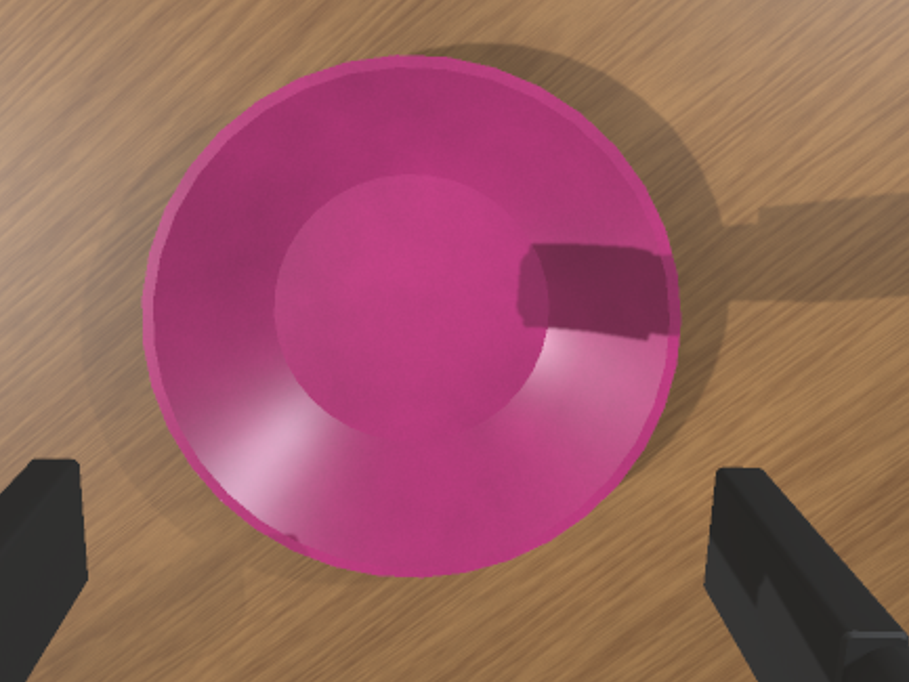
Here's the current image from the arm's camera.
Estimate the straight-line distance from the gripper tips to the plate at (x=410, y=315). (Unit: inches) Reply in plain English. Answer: I estimate 4.3 inches.
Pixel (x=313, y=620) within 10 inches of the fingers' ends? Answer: yes
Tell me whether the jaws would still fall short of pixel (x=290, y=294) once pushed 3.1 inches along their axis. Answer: yes
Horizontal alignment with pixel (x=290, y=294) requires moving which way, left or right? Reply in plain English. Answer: Left!
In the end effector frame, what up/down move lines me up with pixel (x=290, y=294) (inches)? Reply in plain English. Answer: Approximately 0.3 inches up.
